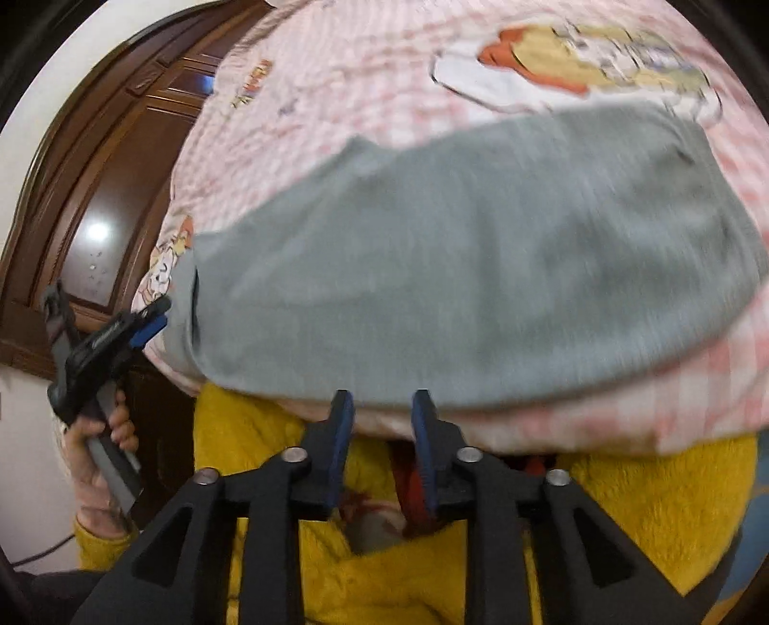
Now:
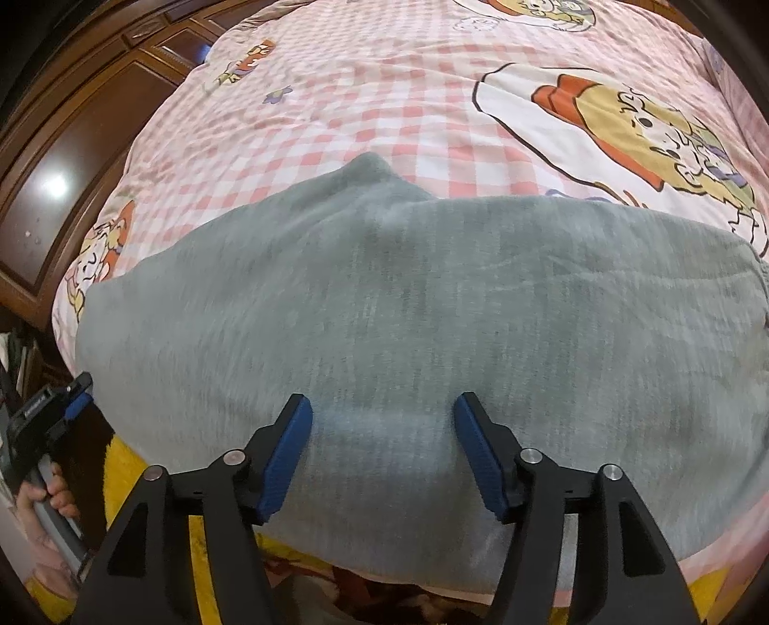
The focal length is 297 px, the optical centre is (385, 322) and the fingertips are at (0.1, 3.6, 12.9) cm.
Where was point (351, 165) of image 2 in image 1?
[345, 146]
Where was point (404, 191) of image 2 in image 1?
[380, 154]
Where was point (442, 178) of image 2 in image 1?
[409, 141]
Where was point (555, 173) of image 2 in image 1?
[487, 113]
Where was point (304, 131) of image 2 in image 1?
[315, 130]
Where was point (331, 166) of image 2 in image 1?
[337, 150]
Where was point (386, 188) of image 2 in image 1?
[369, 155]
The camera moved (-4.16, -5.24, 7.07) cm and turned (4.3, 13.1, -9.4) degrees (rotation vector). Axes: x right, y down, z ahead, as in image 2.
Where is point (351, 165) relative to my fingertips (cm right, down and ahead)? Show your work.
In image 1: (345, 146)
Lens distortion: large, but it has little effect on this depth
Without the rotation = (345, 146) rotated by (-4.3, -13.1, 9.4) degrees = (305, 158)
Parallax in x = 305 − 351 = -46 px
Pixels from centre = 305 − 385 = -80 px
Depth = (focal length × move right − pixels from centre × move ahead) / parallax = (297 × (-4.16) − (-80) × 7.07) / (-46) = (-1235.52 − (-565.6)) / (-46) = -669.92 / (-46) = 14.6 cm
Right of the camera ≈ -1.9 cm
Down from the camera ≈ -8.6 cm
Offset = (right, down, depth) − fingertips = (-1.9, -8.6, 14.6) − (0.1, 3.6, 12.9) = (-2.0, -12.2, 1.7) cm
Between the fingers? no
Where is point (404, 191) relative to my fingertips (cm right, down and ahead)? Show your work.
In image 1: (380, 154)
Lens distortion: large, but it has little effect on this depth
Without the rotation = (380, 154) rotated by (-4.3, -13.1, 9.4) degrees = (338, 175)
Parallax in x = 338 − 404 = -66 px
Pixels from centre = 338 − 385 = -47 px
Depth = (focal length × move right − pixels from centre × move ahead) / parallax = (297 × (-4.16) − (-47) × 7.07) / (-66) = (-1235.52 − (-332.29)) / (-66) = -903.23 / (-66) = 13.7 cm
Right of the camera ≈ 1.0 cm
Down from the camera ≈ -6.6 cm
Offset = (right, down, depth) − fingertips = (1.0, -6.6, 13.7) − (0.1, 3.6, 12.9) = (0.9, -10.2, 0.8) cm
Between the fingers? no
